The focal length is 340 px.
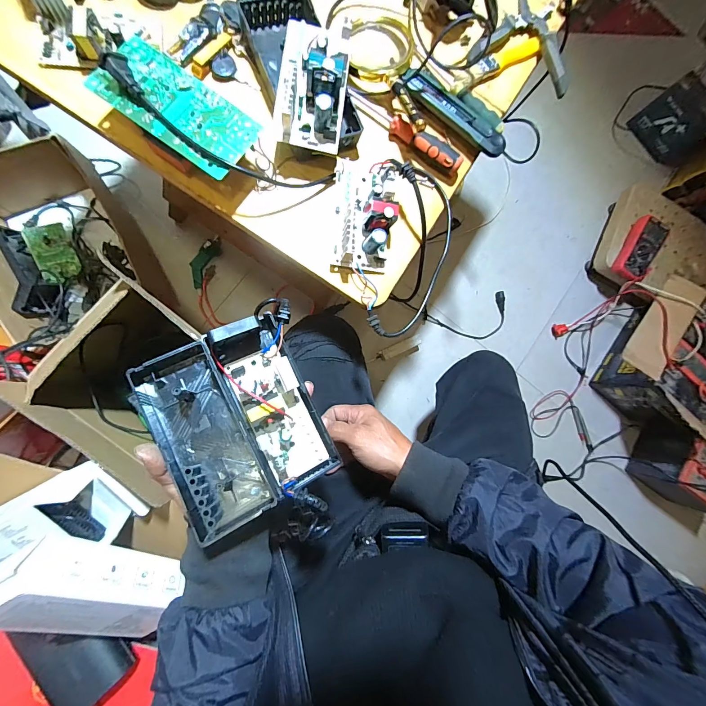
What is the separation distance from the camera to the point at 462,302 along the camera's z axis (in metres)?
1.006

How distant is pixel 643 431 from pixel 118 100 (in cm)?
135.0

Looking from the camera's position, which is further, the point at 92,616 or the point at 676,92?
the point at 676,92

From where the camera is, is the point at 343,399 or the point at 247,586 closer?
the point at 247,586

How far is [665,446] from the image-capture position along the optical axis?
3.094 feet

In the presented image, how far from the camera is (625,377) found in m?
0.977

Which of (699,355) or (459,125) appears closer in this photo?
(459,125)

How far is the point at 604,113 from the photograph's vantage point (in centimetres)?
111.4

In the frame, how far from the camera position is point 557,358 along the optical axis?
1.042 meters

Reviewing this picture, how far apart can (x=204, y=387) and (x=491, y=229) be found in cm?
97.7

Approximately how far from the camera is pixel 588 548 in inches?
12.73

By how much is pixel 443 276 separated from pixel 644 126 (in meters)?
0.844

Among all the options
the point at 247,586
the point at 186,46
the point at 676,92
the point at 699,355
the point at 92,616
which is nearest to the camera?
the point at 247,586

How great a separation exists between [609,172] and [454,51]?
100.4 centimetres

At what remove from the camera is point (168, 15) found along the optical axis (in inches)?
15.20

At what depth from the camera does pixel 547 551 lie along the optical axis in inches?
12.90

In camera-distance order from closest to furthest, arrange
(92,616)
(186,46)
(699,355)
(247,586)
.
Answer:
(247,586) → (186,46) → (92,616) → (699,355)

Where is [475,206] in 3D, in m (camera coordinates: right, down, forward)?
(0.370, -0.445, 1.021)

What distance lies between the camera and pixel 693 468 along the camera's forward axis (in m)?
0.909

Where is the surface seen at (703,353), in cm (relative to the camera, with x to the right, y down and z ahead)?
(92.5, 0.2, 89.1)

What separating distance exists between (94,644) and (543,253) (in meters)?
1.374

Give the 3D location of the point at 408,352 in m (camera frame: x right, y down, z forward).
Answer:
(0.157, -0.001, 0.954)

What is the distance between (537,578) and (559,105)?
4.169 feet
